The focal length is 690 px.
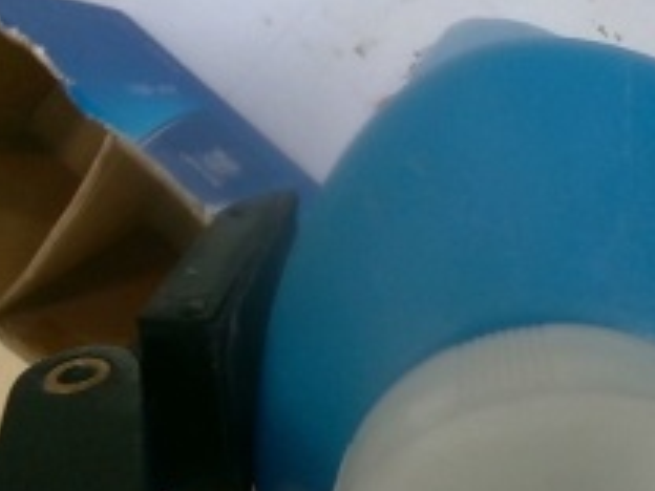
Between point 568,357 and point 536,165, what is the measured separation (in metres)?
0.023

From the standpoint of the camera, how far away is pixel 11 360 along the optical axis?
51.4 cm

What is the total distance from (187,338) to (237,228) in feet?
0.083

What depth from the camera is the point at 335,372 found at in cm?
7.8

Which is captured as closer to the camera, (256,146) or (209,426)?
(209,426)

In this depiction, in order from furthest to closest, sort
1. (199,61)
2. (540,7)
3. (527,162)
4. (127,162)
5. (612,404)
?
(199,61), (540,7), (127,162), (527,162), (612,404)

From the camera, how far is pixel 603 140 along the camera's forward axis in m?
0.075

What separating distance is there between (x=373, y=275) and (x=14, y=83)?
1.235 ft

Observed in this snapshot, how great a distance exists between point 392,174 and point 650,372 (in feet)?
0.117

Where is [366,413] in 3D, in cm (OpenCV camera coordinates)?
(0.5, 1.8, 7.5)

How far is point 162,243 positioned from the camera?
1.453 feet

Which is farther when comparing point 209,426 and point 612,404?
point 209,426

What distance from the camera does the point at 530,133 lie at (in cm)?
7.6

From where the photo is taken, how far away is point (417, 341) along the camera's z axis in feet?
0.238

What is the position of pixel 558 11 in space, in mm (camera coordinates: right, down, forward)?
(136, -137, 379)

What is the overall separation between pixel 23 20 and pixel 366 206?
25.8 cm

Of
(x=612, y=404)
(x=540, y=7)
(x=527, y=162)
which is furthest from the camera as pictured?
(x=540, y=7)

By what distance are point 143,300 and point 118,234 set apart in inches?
1.64

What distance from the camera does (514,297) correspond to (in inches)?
2.76

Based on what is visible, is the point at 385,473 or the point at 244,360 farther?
the point at 244,360

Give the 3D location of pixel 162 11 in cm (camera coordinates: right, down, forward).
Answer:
(-9.8, -14.2, 41.7)

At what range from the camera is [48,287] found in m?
0.331

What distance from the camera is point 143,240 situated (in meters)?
0.429
